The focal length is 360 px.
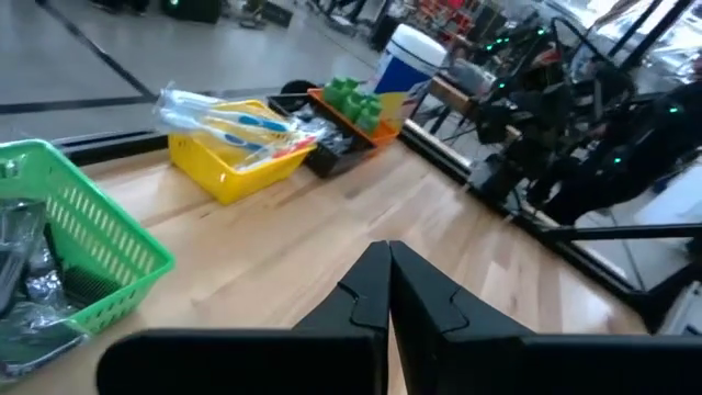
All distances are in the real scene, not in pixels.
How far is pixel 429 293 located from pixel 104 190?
36.7 centimetres

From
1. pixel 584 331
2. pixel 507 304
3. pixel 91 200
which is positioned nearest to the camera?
pixel 91 200

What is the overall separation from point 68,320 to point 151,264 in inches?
2.84

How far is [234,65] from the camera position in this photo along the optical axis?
9.025ft

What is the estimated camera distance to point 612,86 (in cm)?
52.8

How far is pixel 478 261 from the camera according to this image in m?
0.561

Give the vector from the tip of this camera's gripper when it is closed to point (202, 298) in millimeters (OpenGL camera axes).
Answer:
(-138, -64, -190)

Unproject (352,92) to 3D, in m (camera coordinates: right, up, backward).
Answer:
(-0.001, 0.185, -0.609)

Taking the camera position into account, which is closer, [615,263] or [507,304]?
[507,304]

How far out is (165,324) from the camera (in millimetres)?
270

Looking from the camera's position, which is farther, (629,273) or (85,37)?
(85,37)

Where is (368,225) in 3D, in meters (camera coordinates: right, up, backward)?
(0.020, -0.035, -0.495)

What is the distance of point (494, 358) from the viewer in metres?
0.040

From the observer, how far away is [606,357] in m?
0.035

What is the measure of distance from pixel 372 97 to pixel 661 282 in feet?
2.176

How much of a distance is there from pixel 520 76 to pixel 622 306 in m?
0.492

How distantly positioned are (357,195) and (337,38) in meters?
4.498

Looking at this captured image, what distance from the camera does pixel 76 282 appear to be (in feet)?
0.850

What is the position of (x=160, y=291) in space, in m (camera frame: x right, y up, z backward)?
(-0.157, -0.074, -0.288)

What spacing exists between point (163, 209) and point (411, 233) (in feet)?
1.089

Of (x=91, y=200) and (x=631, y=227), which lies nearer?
(x=91, y=200)

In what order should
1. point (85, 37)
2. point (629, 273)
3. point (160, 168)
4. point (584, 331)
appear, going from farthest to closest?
point (85, 37)
point (629, 273)
point (584, 331)
point (160, 168)

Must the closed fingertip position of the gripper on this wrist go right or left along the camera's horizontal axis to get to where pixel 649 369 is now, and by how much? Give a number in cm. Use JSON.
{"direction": "right", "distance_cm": 1.9}

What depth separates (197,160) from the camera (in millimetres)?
376

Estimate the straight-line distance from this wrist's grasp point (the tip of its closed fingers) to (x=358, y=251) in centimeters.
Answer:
33.4

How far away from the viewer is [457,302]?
6.8 cm

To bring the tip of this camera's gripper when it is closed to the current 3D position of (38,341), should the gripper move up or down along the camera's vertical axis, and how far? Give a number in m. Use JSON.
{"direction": "down", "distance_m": 0.057}
